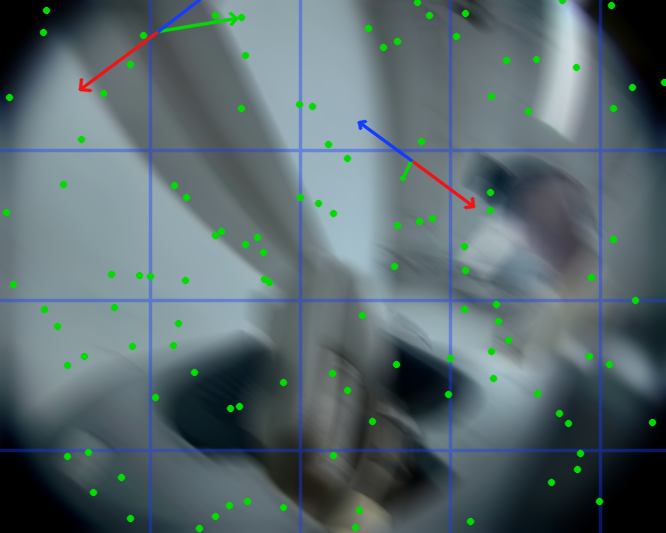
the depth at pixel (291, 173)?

around 1.0 feet

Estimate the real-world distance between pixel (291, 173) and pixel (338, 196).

around 0.9 feet

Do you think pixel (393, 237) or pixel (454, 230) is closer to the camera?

pixel (454, 230)

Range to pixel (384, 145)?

around 3.9 feet

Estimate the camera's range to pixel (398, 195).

around 6.7 feet

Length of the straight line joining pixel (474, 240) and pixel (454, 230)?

around 1.5 feet

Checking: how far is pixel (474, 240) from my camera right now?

around 7.1 feet

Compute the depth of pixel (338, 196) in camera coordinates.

around 1.8 feet

